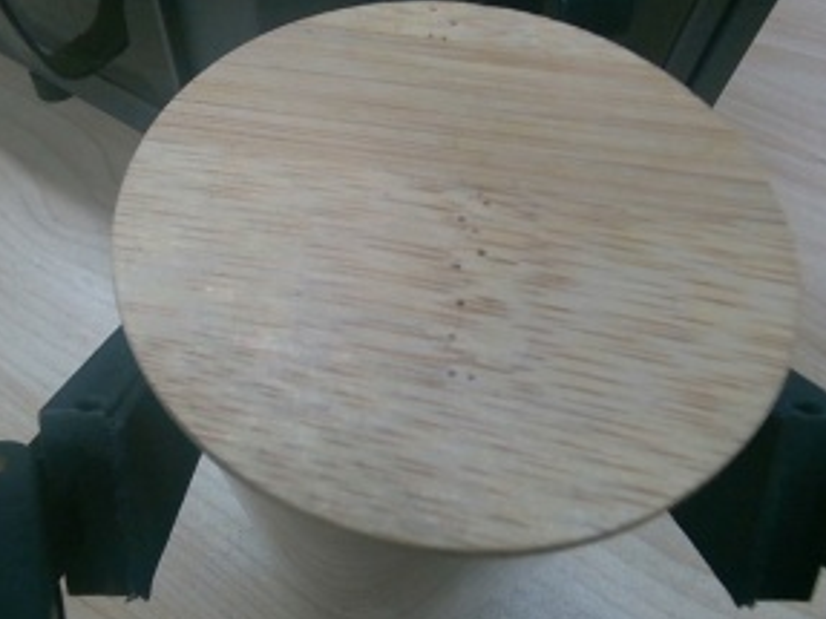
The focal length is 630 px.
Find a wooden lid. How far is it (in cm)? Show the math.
Position in the image: (450, 272)
Opposite edges: (116, 276), (795, 276)
Apparent size = 795 - 116 = 679 px
Physical size ≈ 6.6 cm
Distance = focal length · physical size / apparent size = 630 · 6.6 / 679 = 6.1 cm
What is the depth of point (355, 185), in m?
0.07
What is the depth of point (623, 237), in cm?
6.2
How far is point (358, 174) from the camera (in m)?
0.07
